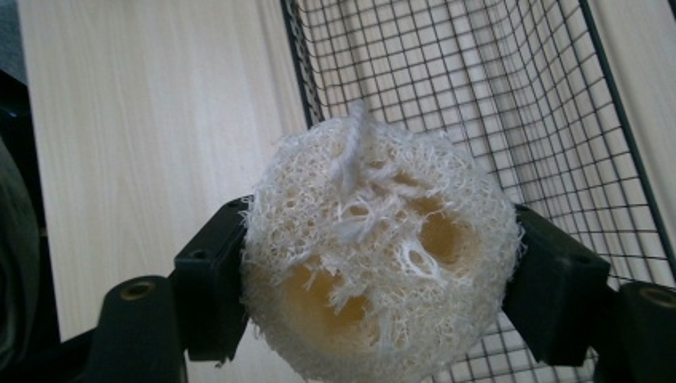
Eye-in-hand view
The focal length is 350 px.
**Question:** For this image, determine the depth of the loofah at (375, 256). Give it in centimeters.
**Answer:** Maybe 6.2 cm.

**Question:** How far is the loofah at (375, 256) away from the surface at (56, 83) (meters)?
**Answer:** approx 0.351 m

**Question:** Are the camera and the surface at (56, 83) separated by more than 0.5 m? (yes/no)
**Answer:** no

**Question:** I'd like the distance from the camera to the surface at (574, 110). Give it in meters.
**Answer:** 0.234 m.

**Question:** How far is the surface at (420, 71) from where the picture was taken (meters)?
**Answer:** 0.252 m.

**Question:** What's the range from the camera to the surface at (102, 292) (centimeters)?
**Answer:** It's roughly 26.7 cm from the lens.

